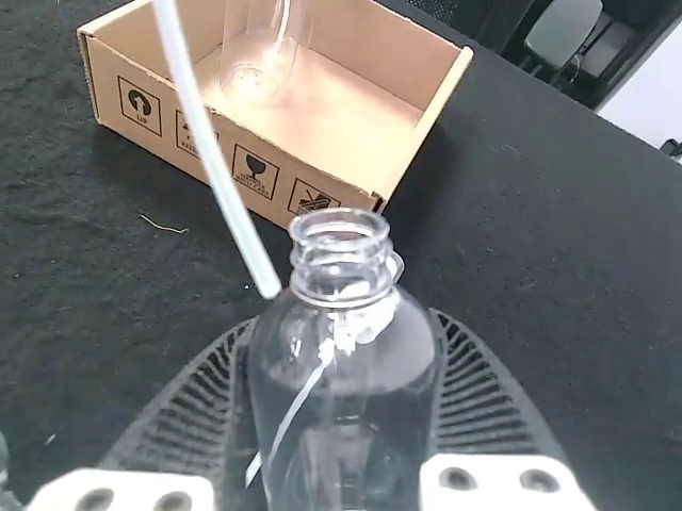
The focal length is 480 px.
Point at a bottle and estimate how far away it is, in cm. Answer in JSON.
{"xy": [266, 31], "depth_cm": 28.1}
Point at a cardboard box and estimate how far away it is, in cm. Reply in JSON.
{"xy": [375, 79], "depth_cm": 31.4}
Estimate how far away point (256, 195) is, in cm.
22.4
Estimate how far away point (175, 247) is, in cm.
21.8
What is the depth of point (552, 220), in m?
0.292
